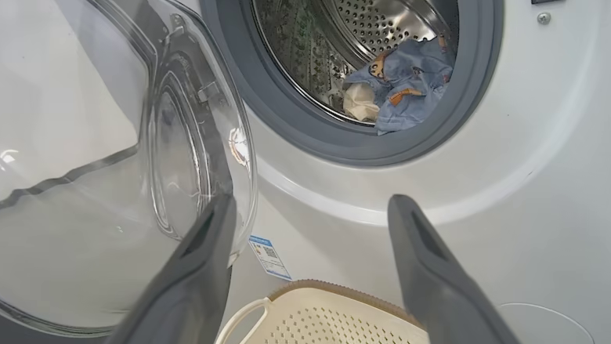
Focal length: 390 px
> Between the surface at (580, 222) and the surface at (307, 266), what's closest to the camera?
The surface at (580, 222) is closer.
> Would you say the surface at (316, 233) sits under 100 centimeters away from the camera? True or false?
True.
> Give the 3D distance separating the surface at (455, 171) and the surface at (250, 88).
My estimate is 25 centimeters.
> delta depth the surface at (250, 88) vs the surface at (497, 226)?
It's 9 centimeters farther away.
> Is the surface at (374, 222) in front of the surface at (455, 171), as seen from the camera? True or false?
False.
